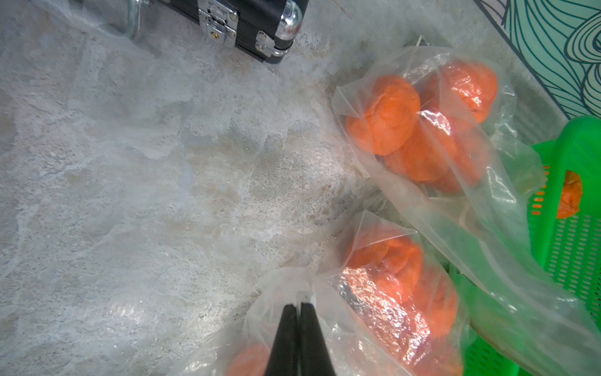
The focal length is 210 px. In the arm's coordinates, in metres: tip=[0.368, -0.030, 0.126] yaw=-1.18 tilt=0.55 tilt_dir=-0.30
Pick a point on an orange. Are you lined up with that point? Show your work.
Orange: pixel (378, 132)
Where the gripper would land: (253, 241)
Error right in the picture ≈ 0.102 m
Error up in the picture ≈ 0.094 m
Picture right, in the arm's axes = (cos(yaw), sin(yaw)) = (cos(-1.18), sin(-1.18)) = (0.381, -0.925)
Picture up, in the arm's axes = (-sin(yaw), cos(yaw)) = (0.925, 0.381)
Move = error right * picture right + error up * picture up = 0.102 * (0.381, -0.925) + 0.094 * (0.925, 0.381) = (0.126, -0.059) m
Goal = tip + move = (0.368, -0.030) + (0.126, -0.059) = (0.494, -0.089) m
Length of the move = sqrt(0.126^2 + (-0.059)^2) = 0.139 m
Lined up (within 0.02 m)? 0.139 >= 0.02, so no
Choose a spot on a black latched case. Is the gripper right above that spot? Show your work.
Black latched case: pixel (255, 25)
Where the gripper would land: (253, 241)
Error right in the picture ≈ -0.005 m
Error up in the picture ≈ 0.155 m
Picture right, in the arm's axes = (cos(yaw), sin(yaw)) = (cos(-1.18), sin(-1.18)) = (0.381, -0.925)
Picture up, in the arm's axes = (-sin(yaw), cos(yaw)) = (0.925, 0.381)
Move = error right * picture right + error up * picture up = -0.005 * (0.381, -0.925) + 0.155 * (0.925, 0.381) = (0.141, 0.064) m
Goal = tip + move = (0.368, -0.030) + (0.141, 0.064) = (0.509, 0.034) m
Length of the move = sqrt(0.141^2 + 0.064^2) = 0.155 m
Lined up (within 0.02 m)? 0.155 >= 0.02, so no
